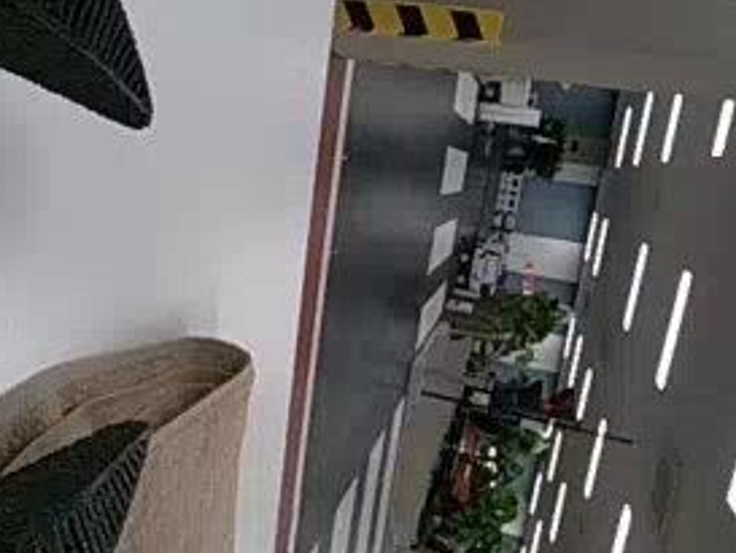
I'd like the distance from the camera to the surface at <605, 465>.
7.75 m

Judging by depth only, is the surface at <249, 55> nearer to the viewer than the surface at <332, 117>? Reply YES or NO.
YES

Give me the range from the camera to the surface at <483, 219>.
11.69 m

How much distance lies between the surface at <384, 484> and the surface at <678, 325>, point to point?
3.43 m

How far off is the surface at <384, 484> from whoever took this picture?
6.20 m

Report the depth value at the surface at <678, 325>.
5.77 m

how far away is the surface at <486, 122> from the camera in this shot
9.39 m

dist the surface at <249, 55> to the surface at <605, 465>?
8.50 m

